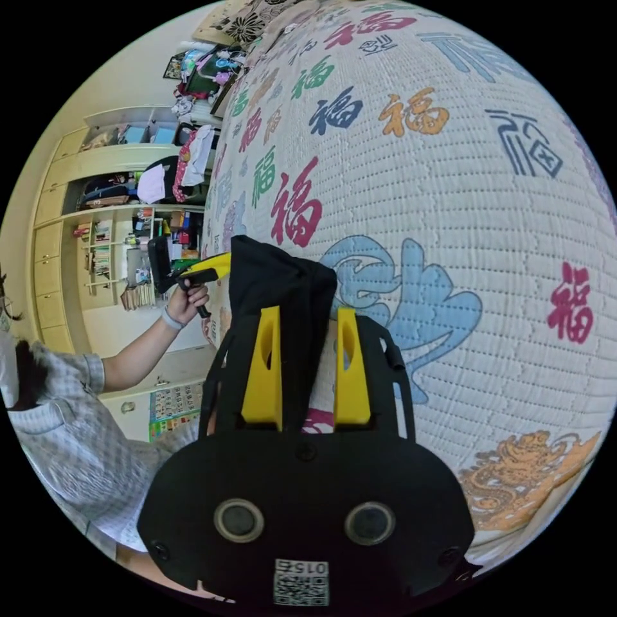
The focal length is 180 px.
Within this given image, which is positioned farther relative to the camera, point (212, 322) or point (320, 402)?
point (212, 322)

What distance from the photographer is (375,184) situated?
11.5cm

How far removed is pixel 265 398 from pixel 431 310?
11.1 cm

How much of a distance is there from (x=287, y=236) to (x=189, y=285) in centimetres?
25.2

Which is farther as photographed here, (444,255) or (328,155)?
(328,155)

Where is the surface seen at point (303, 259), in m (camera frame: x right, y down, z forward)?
(-0.005, -0.055, 0.179)

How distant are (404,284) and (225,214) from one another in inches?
18.62

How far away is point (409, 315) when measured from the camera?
0.12 m

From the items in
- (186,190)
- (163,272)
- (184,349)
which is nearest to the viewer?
(163,272)

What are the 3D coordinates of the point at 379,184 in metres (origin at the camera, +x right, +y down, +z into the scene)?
(0.055, -0.100, 0.113)

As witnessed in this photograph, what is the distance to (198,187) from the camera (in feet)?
3.32

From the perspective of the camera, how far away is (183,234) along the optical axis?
73.55 inches

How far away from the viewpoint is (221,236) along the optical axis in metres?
0.44

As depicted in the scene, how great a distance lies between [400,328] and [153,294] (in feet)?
7.85

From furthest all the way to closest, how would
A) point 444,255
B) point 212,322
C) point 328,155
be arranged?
point 212,322
point 328,155
point 444,255

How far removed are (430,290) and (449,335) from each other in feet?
0.10

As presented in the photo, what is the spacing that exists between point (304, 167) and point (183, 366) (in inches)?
106.31

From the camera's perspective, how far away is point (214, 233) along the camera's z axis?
1.636ft

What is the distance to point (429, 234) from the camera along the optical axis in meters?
0.10

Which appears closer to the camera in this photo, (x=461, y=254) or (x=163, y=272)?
(x=461, y=254)

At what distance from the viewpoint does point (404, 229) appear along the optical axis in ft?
0.35

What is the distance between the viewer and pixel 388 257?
121 millimetres

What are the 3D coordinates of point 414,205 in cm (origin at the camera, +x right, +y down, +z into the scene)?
(7.2, -7.4, 9.8)
